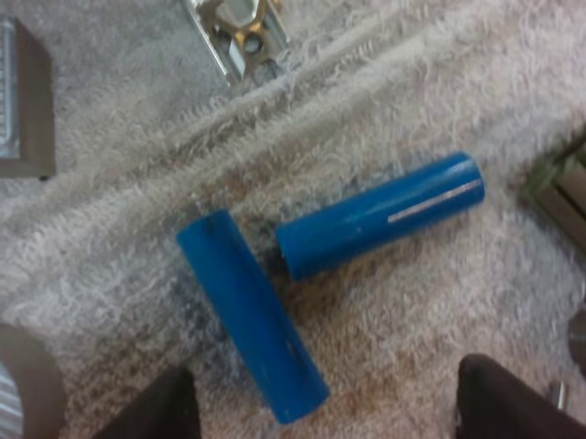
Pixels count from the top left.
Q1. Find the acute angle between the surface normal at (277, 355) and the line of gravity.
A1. 4 degrees

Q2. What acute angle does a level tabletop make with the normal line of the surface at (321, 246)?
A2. 82 degrees

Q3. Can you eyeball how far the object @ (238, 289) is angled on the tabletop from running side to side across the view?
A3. 60 degrees

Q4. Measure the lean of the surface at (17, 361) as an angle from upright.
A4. 0 degrees

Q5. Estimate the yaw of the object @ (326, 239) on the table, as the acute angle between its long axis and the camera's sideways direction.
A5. 23 degrees

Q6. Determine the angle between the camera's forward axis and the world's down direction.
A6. 6 degrees

